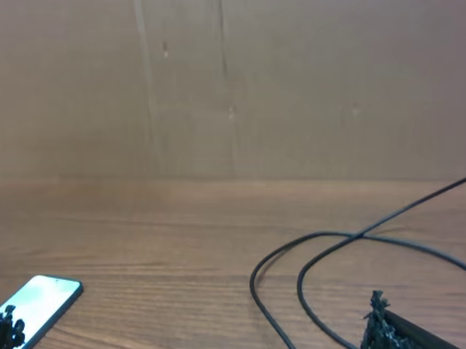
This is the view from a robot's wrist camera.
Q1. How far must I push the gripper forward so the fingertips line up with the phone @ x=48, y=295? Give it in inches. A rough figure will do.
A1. 10 in

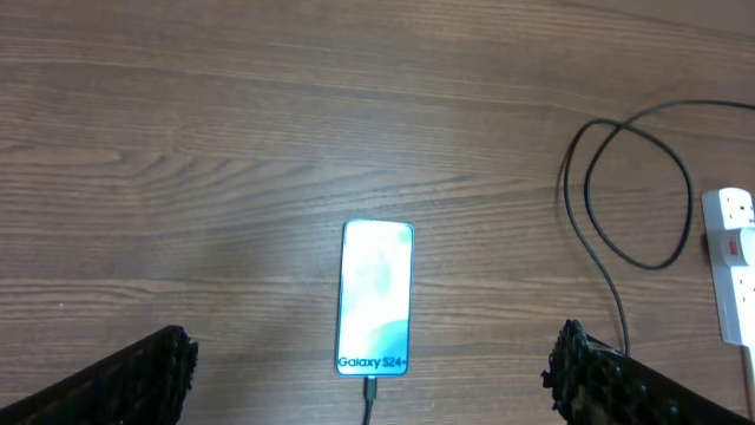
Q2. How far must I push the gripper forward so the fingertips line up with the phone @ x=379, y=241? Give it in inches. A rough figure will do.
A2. 11 in

